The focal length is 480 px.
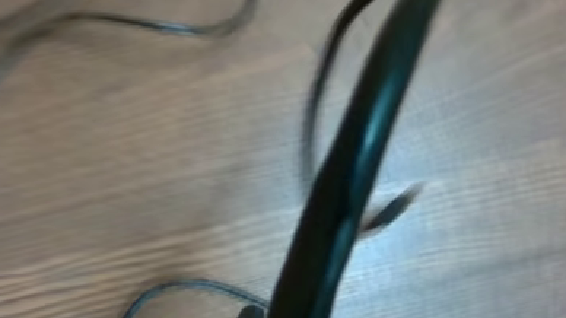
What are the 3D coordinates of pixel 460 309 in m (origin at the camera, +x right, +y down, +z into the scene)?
(0.124, 0.106, 0.330)

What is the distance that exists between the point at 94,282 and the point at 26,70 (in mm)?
169

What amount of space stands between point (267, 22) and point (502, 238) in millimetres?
241

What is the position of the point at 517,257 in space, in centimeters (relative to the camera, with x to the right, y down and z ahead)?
(16.9, 7.1, 34.1)

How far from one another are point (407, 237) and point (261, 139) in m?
0.13

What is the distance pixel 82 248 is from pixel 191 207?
0.08 m

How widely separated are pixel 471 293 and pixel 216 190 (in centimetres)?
19.6

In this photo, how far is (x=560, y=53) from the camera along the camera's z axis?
1.256 ft

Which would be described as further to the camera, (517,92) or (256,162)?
(517,92)

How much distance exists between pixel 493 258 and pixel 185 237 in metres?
0.22

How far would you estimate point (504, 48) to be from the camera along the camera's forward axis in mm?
381

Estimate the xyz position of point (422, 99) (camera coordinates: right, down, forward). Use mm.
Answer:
(108, -46, 367)

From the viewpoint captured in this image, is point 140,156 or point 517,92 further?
point 517,92

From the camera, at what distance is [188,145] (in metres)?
0.35

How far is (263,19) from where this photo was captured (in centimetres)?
37.8

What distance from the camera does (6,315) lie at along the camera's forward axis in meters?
0.32

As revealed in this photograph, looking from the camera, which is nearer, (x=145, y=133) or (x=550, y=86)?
(x=145, y=133)

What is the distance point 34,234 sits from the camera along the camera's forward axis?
12.98 inches

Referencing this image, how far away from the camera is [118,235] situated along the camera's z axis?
13.07 inches

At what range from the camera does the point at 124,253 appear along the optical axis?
32.9 cm

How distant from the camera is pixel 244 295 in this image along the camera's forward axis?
326mm
